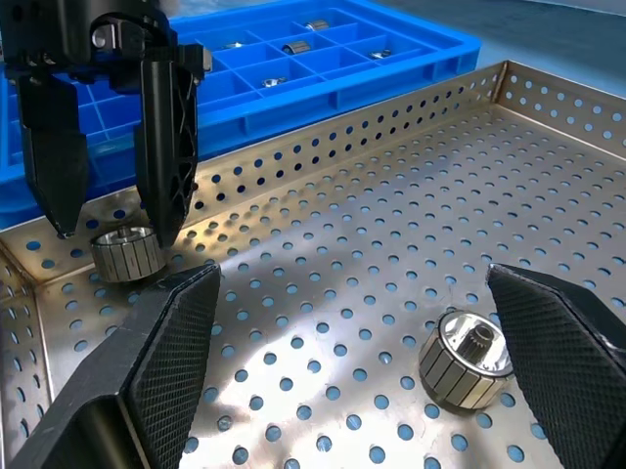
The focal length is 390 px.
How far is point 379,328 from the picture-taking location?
0.616 ft

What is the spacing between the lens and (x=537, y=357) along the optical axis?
79mm

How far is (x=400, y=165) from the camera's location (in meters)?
0.291

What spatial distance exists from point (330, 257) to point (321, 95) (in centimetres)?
11.3

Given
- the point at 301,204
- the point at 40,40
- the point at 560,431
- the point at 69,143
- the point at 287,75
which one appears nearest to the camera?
the point at 560,431

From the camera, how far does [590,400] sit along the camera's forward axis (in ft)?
0.210

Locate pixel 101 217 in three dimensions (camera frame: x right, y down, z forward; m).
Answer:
(-0.114, -0.010, 0.212)

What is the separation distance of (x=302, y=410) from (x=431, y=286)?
94 millimetres

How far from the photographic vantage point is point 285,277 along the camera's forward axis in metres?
0.213

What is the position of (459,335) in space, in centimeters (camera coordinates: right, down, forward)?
(6.3, 4.2, 15.8)

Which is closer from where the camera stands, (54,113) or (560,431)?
(560,431)

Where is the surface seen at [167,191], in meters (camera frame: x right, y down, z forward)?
(-0.054, -0.017, 0.151)

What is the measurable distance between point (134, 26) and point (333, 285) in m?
0.147

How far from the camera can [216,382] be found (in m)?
0.169

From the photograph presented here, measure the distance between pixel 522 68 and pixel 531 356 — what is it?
33.5cm

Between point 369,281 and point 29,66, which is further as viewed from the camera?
point 369,281

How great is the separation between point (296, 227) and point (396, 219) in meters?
0.064

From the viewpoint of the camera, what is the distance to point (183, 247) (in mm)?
231

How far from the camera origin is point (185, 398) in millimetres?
75

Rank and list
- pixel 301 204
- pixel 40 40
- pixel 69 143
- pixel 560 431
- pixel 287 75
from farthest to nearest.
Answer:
1. pixel 287 75
2. pixel 301 204
3. pixel 69 143
4. pixel 40 40
5. pixel 560 431

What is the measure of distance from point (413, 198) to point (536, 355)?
0.190 metres

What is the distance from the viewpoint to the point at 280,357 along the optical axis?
178 mm

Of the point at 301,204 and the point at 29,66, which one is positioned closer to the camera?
the point at 29,66
